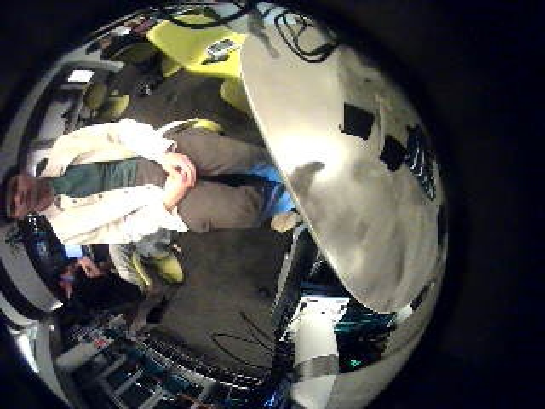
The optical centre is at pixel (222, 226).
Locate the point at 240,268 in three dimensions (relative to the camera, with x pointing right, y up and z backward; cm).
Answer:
(17.5, -37.8, -112.0)

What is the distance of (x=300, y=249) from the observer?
435mm

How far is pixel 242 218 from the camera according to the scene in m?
0.411

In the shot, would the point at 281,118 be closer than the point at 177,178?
Yes

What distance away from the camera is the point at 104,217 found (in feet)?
1.149

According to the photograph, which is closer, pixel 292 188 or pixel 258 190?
pixel 292 188

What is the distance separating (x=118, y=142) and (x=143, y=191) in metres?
0.239

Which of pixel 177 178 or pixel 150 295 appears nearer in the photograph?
pixel 177 178

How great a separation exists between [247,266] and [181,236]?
720 mm

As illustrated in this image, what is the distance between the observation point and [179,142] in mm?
392

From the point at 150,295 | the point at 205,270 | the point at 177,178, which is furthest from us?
the point at 205,270

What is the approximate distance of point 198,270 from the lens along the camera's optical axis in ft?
4.273

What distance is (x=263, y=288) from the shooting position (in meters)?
1.050

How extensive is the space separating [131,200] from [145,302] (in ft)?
2.889

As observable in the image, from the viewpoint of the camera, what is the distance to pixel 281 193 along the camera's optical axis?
1.414 ft

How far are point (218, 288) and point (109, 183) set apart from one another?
1279 mm

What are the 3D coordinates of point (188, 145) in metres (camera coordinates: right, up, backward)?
(-0.117, 0.285, -0.393)

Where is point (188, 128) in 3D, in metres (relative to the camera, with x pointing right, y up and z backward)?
(-0.128, 0.378, -0.406)

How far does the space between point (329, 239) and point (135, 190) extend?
55.8 cm

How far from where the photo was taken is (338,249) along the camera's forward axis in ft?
0.452

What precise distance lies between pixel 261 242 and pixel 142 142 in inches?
38.88

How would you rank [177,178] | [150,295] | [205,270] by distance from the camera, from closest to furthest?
[177,178] → [150,295] → [205,270]

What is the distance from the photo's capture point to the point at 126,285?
858 millimetres
